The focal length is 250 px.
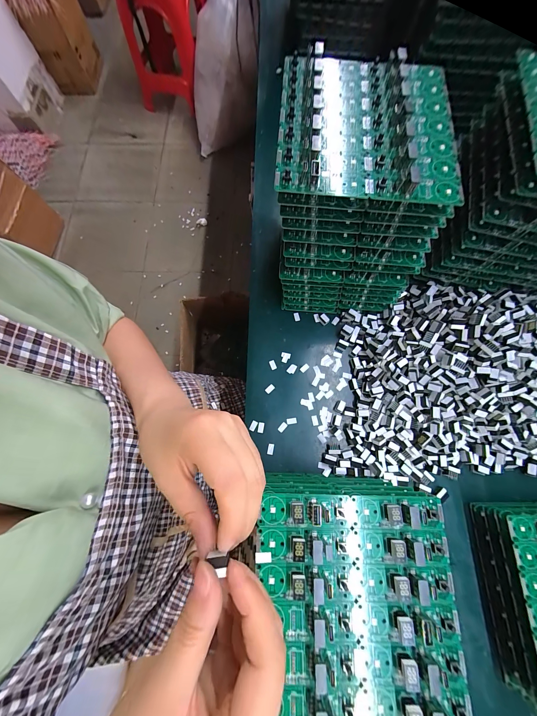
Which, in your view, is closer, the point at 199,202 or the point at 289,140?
the point at 289,140

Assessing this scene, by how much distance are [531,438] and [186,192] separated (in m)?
1.43

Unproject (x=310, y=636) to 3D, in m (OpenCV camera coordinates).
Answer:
(0.028, 0.183, 0.166)

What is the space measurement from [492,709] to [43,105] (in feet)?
7.09

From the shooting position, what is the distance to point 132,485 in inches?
7.77

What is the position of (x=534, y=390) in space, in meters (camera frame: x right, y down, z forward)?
(0.265, 0.033, 0.251)

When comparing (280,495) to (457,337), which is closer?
(280,495)

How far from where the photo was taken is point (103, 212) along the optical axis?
3.884 feet

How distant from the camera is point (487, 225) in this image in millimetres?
232

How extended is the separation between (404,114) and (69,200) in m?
1.53

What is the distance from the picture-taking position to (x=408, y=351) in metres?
0.28

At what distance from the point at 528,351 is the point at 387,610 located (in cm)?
27.0

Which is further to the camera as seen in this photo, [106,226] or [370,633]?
[106,226]

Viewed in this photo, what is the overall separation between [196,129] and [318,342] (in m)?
1.47

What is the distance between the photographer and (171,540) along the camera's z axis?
30.4 cm

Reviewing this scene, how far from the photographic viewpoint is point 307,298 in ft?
1.00

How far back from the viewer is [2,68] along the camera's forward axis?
99.7cm

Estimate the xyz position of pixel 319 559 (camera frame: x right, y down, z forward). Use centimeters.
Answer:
(3.4, 13.5, 16.8)

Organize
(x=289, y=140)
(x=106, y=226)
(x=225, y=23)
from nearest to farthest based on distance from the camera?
(x=289, y=140) → (x=225, y=23) → (x=106, y=226)

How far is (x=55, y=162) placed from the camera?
1.23m

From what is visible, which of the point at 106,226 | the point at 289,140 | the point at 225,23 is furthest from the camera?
the point at 106,226

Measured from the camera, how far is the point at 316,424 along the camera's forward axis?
11.50 inches

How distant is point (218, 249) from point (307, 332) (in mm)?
984
